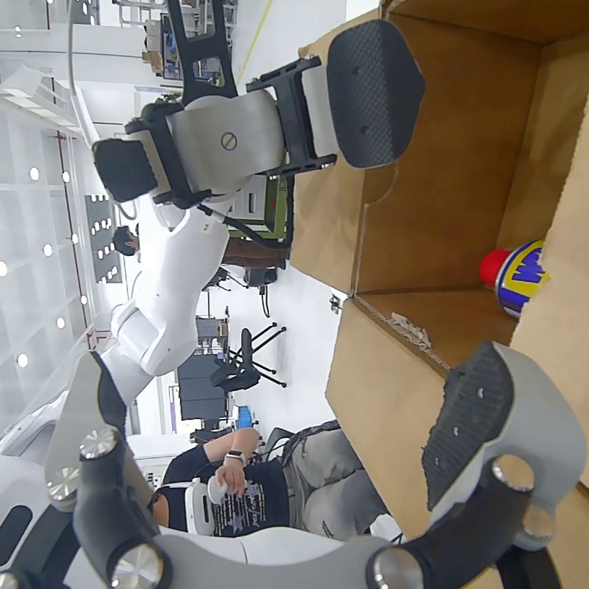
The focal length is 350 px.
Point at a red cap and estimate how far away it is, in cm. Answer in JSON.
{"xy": [494, 260], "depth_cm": 29.5}
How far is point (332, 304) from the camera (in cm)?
236.4
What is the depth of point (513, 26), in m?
0.24
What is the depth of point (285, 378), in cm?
344.3
